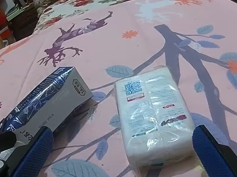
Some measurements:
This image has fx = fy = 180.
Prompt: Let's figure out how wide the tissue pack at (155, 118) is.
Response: approx. 5.9 centimeters

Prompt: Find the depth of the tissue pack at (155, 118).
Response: approx. 14.4 centimeters

